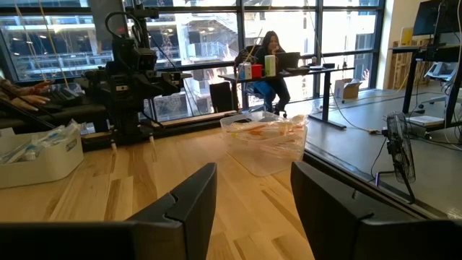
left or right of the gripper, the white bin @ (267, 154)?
right

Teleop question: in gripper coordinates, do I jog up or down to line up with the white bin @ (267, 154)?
down

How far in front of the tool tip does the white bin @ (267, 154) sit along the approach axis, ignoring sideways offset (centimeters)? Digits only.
33

